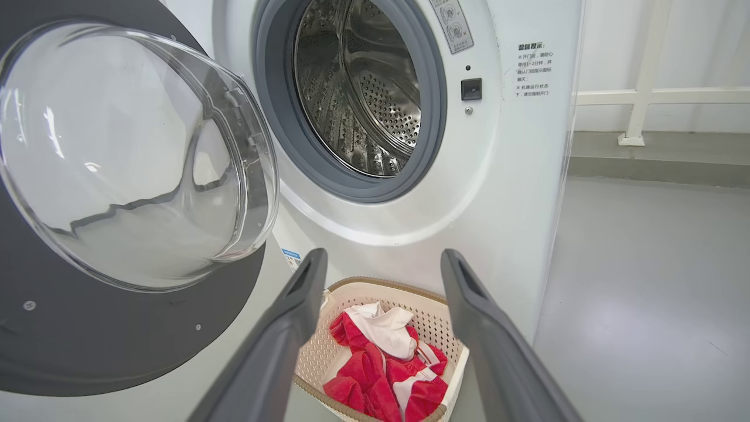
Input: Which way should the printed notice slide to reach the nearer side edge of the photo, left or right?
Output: Right.
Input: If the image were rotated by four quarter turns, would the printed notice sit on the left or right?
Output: Right.
